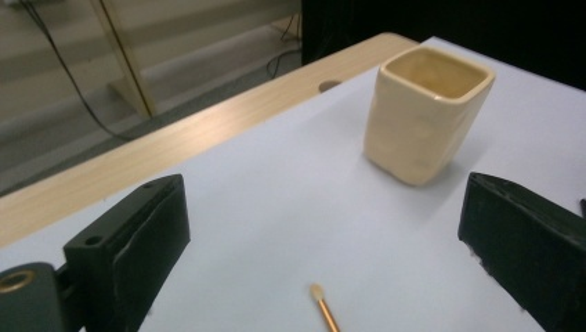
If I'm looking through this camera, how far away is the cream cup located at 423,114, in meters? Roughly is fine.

0.25 meters

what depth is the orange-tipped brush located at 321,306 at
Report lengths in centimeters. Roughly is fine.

23 centimeters

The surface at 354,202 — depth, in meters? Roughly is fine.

0.30 meters

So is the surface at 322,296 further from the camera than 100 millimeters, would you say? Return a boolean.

true

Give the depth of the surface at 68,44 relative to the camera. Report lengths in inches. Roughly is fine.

43 inches

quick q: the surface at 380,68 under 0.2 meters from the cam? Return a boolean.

false

